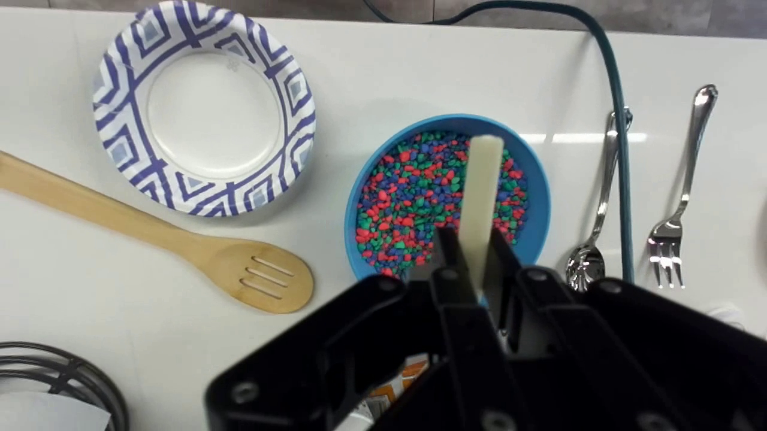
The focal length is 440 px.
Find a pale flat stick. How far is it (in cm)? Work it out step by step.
Position in the image: (483, 180)
Edges: (460, 212), (493, 217)
Apparent size = sqrt((493 - 460)^2 + (217 - 212)^2) = 33 px
Actual size ≈ 1.1 cm
Distance = focal length * actual size / apparent size = 440 * 1.1 / 33 = 14.7 cm
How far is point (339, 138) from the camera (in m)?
0.380
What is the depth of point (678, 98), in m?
0.447
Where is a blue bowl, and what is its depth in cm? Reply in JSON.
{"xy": [541, 197], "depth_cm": 37.4}
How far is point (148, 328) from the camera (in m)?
0.389
